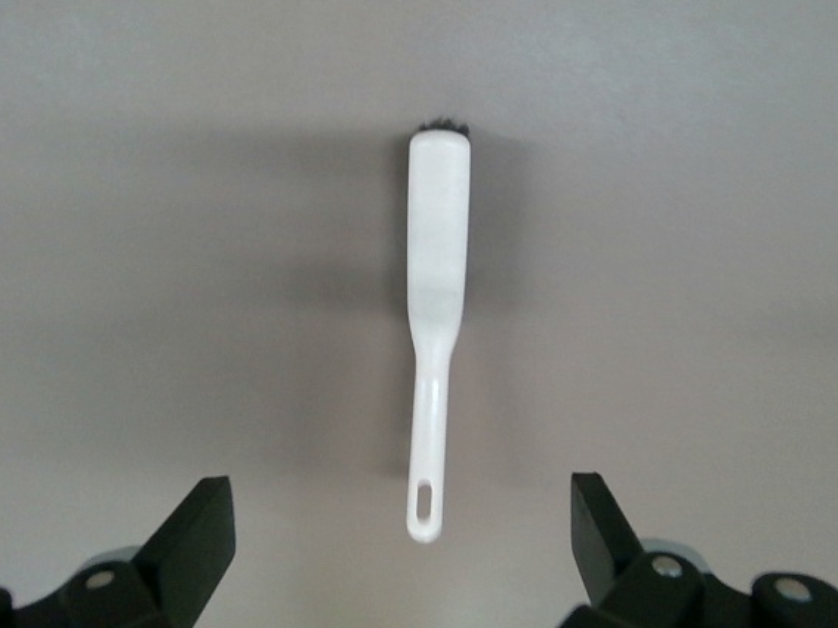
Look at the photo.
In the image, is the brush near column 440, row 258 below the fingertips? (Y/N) N.
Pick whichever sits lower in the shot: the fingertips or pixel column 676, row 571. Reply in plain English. In the shot, pixel column 676, row 571 appears lower than the fingertips.
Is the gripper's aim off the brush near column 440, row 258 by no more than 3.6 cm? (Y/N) N.
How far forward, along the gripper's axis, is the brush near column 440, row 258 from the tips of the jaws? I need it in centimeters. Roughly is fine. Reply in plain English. Moving straight along its axis, the tool tip reaches the level of the brush near column 440, row 258 after 23 cm.
